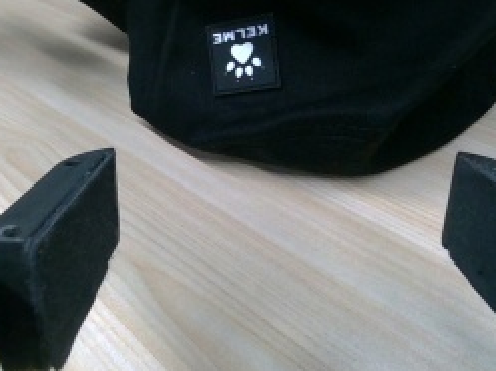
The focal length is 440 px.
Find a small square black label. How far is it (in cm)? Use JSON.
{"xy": [239, 39], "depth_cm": 18.8}
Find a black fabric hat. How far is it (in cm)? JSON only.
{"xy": [322, 19], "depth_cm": 17.7}
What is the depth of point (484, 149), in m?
0.195
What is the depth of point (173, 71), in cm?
20.3
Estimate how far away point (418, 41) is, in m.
0.171
